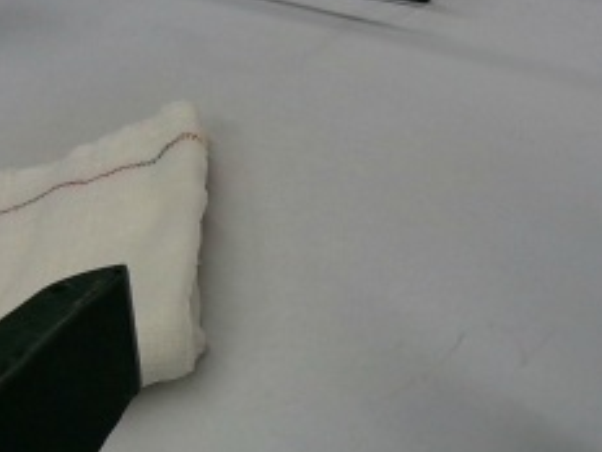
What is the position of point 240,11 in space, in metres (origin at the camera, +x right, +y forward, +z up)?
(-0.036, 0.353, 0.131)

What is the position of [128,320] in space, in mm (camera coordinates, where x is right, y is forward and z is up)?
(-26, 89, -15)

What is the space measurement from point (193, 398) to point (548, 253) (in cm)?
11.6

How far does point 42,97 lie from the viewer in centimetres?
34.8

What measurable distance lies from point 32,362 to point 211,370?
0.110 metres

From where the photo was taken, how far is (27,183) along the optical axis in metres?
0.253

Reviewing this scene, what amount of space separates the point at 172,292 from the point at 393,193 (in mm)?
84

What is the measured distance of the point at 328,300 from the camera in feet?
0.591

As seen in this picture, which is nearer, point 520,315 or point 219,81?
point 520,315

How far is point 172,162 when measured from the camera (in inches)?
8.99

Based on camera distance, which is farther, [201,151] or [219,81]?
[219,81]

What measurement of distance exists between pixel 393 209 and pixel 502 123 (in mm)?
58

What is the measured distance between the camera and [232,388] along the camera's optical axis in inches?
6.64

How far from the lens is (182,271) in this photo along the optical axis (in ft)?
0.591

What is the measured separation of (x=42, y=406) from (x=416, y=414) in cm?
10.0

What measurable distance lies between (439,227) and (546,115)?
0.221ft

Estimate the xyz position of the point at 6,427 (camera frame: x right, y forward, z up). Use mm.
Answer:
(-32, 65, -22)

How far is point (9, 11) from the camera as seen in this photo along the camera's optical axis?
48.0 centimetres

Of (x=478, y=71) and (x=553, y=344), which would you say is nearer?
(x=553, y=344)

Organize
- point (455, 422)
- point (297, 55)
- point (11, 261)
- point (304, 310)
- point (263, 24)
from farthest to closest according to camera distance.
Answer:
point (263, 24), point (297, 55), point (11, 261), point (304, 310), point (455, 422)

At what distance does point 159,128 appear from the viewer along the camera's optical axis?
25.0 centimetres

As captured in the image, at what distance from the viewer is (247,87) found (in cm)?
28.8

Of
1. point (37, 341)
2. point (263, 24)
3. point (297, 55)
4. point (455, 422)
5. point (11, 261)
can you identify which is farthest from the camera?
point (263, 24)
